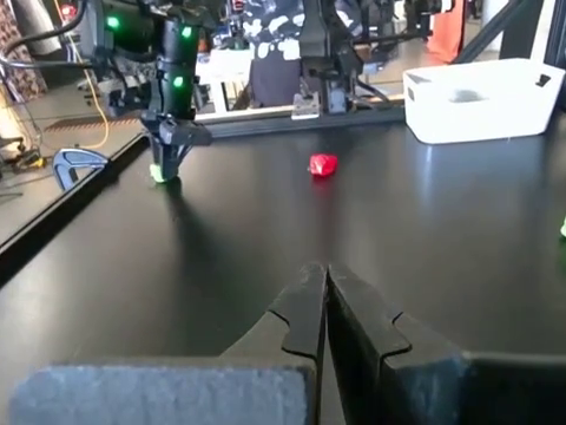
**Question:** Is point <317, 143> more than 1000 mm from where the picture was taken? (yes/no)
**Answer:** No.

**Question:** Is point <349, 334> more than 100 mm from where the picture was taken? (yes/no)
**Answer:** No.

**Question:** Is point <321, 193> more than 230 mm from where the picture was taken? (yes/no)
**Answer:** Yes.

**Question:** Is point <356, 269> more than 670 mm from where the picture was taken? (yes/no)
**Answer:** No.

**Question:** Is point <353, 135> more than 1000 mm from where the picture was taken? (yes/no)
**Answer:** No.

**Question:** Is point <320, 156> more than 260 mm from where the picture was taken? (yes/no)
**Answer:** Yes.

